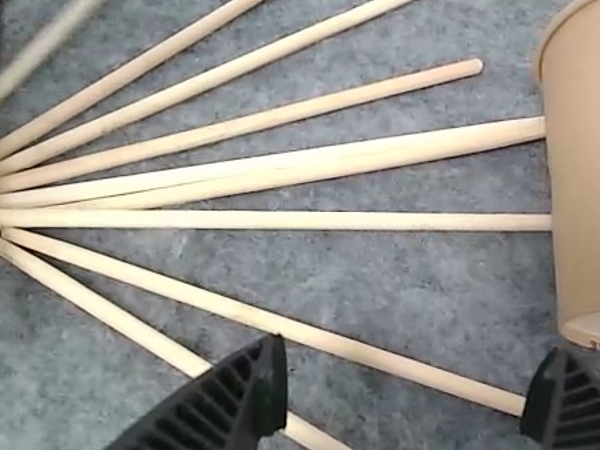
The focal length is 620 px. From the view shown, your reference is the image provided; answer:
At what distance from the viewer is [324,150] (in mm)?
201

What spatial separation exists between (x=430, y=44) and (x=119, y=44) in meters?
0.11

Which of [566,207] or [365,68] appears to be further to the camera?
[365,68]

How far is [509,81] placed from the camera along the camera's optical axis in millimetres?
218

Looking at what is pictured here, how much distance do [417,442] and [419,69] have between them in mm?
127

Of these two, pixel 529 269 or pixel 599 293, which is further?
pixel 529 269

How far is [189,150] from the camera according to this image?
0.20 metres

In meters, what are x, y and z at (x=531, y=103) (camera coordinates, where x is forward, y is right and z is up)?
(0.214, 0.079, 0.041)

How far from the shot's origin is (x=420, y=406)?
6.45 inches

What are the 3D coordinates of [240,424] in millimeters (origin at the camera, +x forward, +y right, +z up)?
(102, -10, -33)

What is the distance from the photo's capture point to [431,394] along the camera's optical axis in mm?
165

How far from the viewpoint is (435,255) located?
7.28 inches

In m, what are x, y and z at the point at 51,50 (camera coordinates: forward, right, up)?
(0.224, -0.087, 0.061)

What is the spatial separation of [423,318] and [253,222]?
0.06 m

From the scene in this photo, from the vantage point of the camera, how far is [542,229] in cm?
18.7

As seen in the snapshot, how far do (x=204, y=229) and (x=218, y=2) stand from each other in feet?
0.32

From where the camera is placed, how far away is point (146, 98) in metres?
0.21

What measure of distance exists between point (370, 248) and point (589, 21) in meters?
0.08

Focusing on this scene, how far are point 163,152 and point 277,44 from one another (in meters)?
0.06

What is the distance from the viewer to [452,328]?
0.572ft
